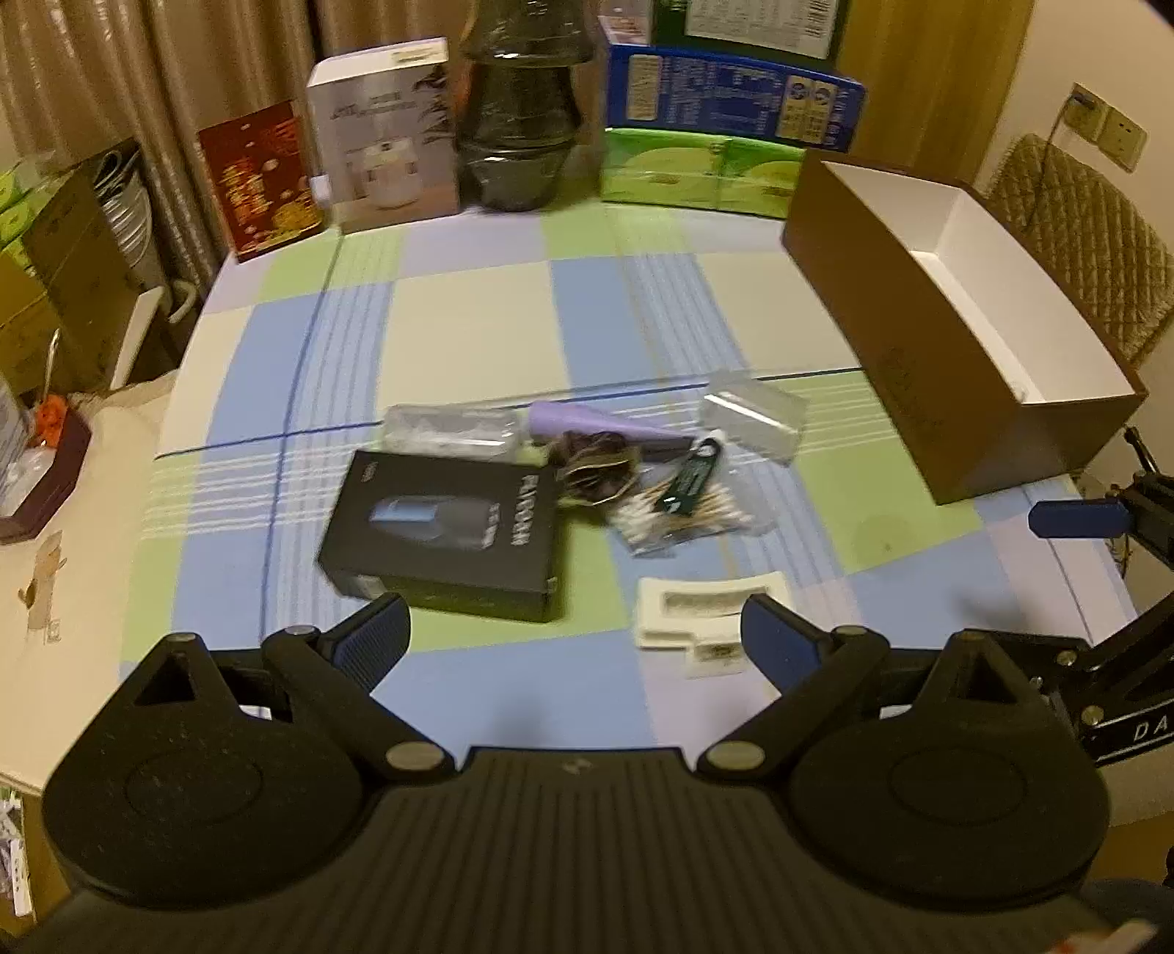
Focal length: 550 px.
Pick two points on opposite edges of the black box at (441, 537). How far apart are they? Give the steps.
True size ≈ 8.6 cm
Edges: (433, 608), (450, 458)
Apparent size = √((450 − 433)² + (608 − 458)²) = 151 px
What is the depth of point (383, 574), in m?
0.271
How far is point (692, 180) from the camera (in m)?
0.533
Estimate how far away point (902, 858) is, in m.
0.038
